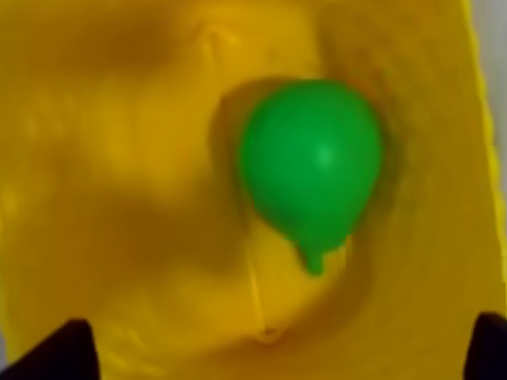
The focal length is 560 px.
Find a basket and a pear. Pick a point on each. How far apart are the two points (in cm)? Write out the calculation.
Basket: at (54, 177), depth ≈ 23.3 cm
Pear: at (312, 156), depth ≈ 23.2 cm
Gap across the image ≈ 11.4 cm
Depth gap = 23.3 − 23.2 = 0.1 cm
Straight-line distance = √(gap across the image² + depth gap²) = √(11.4² + 0.1²) = 11.4 cm
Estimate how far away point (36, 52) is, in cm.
20.6
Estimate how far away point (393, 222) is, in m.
0.263
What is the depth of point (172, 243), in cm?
28.7
